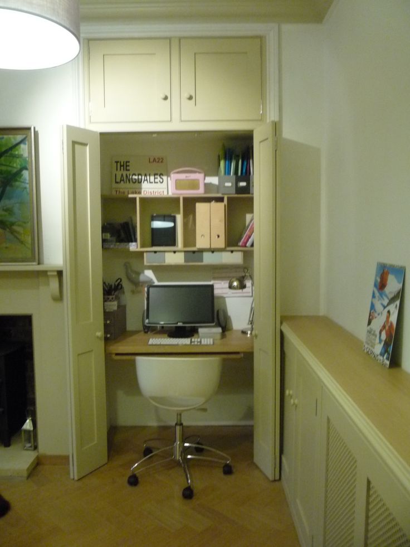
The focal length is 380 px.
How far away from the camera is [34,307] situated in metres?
2.57

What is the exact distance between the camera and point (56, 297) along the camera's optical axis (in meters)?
2.51

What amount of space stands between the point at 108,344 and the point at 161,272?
0.67 meters

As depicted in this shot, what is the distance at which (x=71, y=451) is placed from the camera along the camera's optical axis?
2.40m

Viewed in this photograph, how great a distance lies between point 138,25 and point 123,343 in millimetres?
2050

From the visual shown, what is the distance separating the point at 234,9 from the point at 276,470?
2.86 meters

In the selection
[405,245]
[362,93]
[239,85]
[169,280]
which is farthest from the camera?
[169,280]

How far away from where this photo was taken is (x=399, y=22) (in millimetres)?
1475

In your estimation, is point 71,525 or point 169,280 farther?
point 169,280

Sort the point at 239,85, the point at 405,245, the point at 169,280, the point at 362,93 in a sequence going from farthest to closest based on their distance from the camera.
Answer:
the point at 169,280 > the point at 239,85 > the point at 362,93 > the point at 405,245

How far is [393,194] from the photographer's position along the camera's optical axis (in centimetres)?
155

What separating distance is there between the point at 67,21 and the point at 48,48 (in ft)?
0.91

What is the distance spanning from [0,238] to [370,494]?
2.47 meters

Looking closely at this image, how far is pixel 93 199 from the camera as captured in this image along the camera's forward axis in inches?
95.0

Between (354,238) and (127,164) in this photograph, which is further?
(127,164)

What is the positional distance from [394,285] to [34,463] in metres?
2.46

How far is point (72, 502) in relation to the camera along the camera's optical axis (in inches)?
87.1

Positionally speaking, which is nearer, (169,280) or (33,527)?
(33,527)

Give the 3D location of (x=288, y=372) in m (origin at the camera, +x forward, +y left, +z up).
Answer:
(2.20, -0.48, -0.57)

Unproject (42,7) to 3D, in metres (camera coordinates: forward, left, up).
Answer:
(1.23, 0.52, 0.85)

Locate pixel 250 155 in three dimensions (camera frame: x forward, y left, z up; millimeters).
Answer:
(2645, -313, 814)

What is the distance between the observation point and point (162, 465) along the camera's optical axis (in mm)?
2545

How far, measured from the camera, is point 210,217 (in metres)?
2.61
